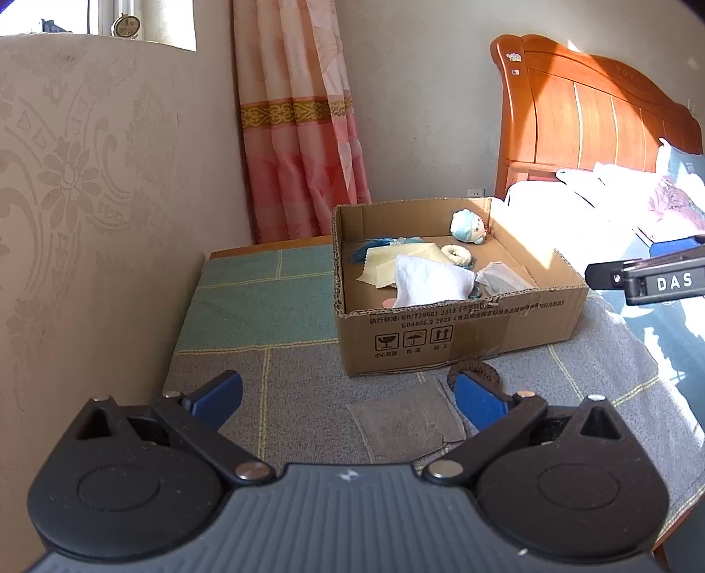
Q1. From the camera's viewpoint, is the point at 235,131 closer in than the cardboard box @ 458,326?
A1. No.

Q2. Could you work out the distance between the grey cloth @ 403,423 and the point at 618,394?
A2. Approx. 23.5 cm.

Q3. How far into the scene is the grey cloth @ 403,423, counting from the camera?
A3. Approx. 24.4 cm.

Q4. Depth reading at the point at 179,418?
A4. Approx. 7.5 cm.

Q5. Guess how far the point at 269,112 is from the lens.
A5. Approx. 71.6 cm.

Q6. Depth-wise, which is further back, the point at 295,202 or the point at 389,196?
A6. The point at 389,196.

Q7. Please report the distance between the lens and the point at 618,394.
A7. Approx. 24.1 cm.

